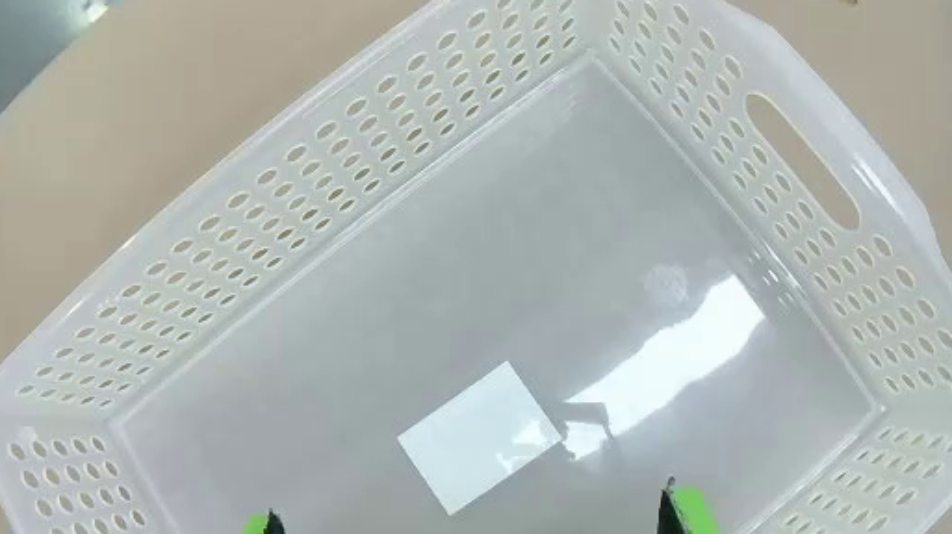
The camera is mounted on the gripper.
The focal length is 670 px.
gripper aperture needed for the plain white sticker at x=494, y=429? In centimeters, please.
about 3.5 cm
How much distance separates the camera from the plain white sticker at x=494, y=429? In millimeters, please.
about 242 mm
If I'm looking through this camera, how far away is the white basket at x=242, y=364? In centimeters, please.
about 26.1 cm
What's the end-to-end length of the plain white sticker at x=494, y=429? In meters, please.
about 0.050 m
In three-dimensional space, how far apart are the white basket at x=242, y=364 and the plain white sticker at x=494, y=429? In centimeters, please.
about 10.4 cm
